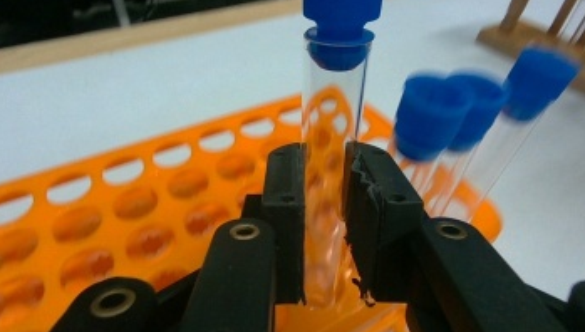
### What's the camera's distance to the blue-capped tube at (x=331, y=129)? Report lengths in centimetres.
7.4

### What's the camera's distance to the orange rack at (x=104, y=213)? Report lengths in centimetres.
14.5

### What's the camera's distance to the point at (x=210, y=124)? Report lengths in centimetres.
18.8

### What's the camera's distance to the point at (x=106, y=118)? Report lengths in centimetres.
26.7

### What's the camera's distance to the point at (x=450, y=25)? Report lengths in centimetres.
41.3

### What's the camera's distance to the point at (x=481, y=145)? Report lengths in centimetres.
12.7

